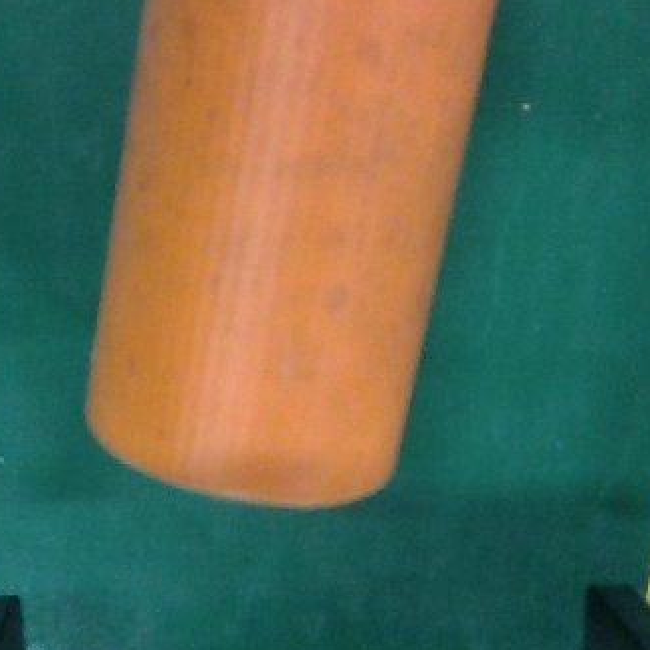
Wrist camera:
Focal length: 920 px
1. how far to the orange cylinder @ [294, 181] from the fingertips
around 0.084 meters
